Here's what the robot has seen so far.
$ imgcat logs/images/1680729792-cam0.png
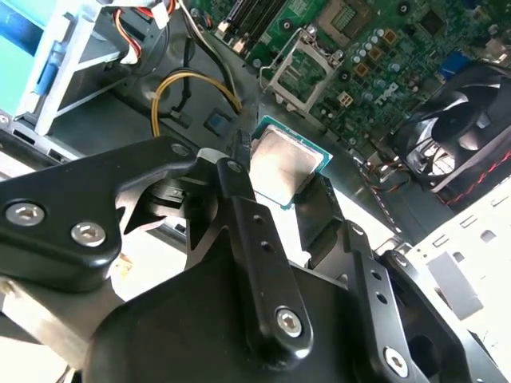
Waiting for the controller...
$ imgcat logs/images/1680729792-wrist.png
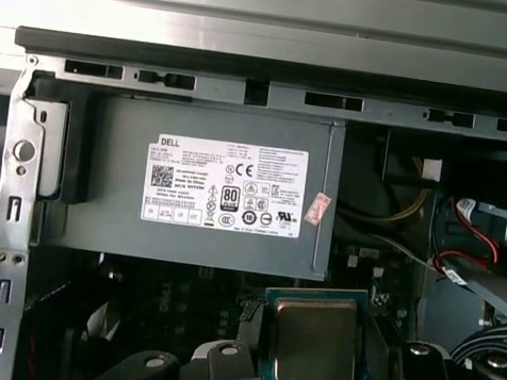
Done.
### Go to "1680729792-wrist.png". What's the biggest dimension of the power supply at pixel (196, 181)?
Approximately 4.6 inches

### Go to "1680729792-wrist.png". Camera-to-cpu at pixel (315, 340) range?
Approximately 6.1 inches

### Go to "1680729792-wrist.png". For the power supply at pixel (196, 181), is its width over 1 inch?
Yes

